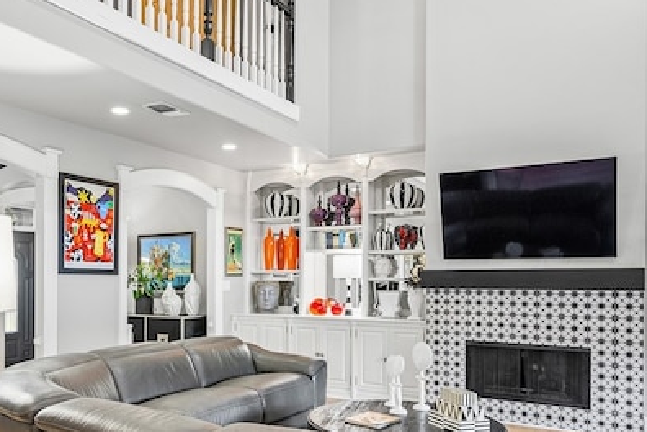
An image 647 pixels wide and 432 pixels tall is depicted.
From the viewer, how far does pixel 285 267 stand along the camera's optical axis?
23.2 ft

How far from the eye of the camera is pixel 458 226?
5.70 m

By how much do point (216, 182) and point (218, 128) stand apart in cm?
179

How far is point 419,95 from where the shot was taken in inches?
243

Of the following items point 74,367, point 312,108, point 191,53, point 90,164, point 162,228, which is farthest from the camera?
point 162,228

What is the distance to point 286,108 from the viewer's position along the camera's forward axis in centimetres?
568

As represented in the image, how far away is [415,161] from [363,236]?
0.93 metres

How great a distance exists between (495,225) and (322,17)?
2805 millimetres

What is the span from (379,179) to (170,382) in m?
3.61

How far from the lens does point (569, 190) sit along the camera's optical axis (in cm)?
525

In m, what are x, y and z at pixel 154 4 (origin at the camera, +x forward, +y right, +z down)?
(4.53, -1.25, -1.55)

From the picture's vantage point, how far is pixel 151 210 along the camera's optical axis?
7.83m

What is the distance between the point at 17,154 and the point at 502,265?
410cm

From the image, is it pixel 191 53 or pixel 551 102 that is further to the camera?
pixel 551 102

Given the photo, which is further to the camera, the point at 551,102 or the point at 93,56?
the point at 551,102

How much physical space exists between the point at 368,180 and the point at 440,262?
1.25m

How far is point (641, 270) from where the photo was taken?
5.03 meters

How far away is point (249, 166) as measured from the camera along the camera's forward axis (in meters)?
6.96

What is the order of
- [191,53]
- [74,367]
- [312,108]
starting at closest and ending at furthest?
1. [74,367]
2. [191,53]
3. [312,108]

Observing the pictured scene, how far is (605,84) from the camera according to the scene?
5.29 m

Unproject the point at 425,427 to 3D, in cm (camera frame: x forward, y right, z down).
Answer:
(327, 54, 112)

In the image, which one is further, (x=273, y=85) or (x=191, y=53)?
(x=273, y=85)

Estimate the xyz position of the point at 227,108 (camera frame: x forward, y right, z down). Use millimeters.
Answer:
(4819, -754, -832)
